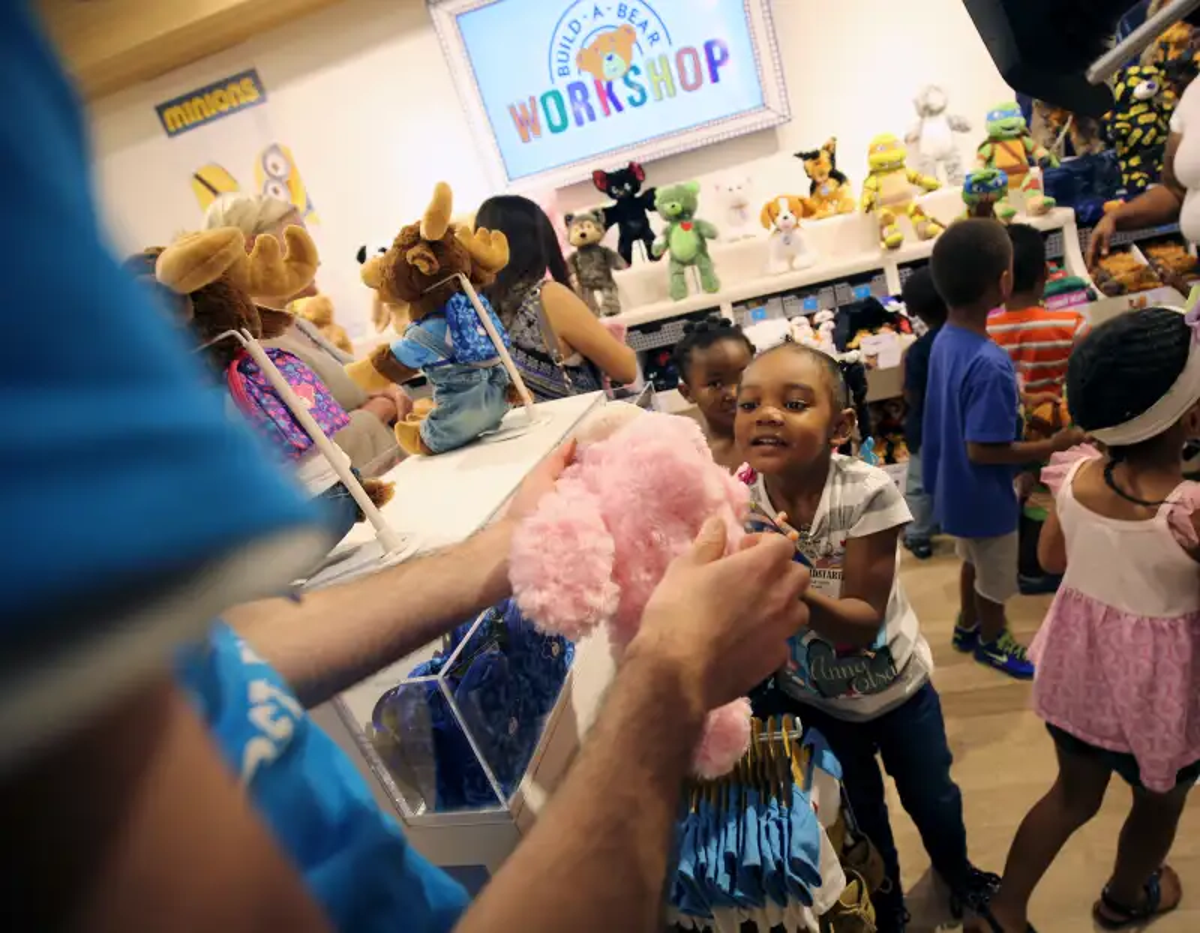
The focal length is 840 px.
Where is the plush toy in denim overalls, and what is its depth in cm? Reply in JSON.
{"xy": [440, 330], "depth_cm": 144.6}
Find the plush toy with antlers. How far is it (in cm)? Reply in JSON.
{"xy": [240, 305], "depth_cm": 105.4}
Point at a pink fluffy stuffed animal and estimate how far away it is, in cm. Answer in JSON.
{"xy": [627, 542], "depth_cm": 85.7}
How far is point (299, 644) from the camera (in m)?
0.761
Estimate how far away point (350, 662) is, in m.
0.773
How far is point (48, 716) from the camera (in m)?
0.311
